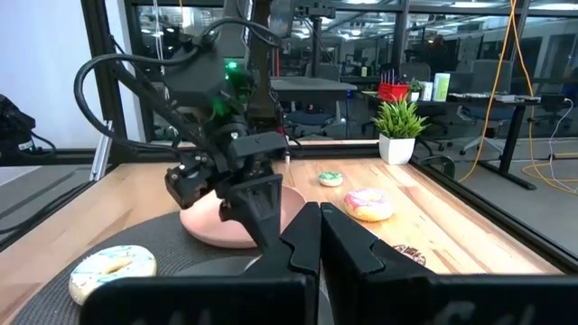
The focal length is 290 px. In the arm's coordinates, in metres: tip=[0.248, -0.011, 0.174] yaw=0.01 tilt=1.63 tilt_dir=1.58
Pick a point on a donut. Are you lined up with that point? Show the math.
Donut: at (125, 261)
Spot straight below the gripper: below the picture
Error right in the picture ≈ -0.202 m
Error up in the picture ≈ 0.187 m
Picture right, in the arm's axes = (cos(yaw), sin(yaw)) = (cos(0.01), sin(0.01)) = (1.000, 0.010)
Picture up, in the arm's axes = (-sin(yaw), cos(yaw)) = (-0.010, 1.000)
Move = error right * picture right + error up * picture up = -0.202 * (1.000, 0.010) + 0.187 * (-0.010, 1.000) = (-0.204, 0.185) m
Target = tip + move = (0.248, -0.011) + (-0.204, 0.185) = (0.044, 0.174) m
Length of the move = sqrt((-0.204)^2 + 0.185^2) = 0.275 m
Lined up (within 0.02 m)? 0.275 >= 0.02, so no
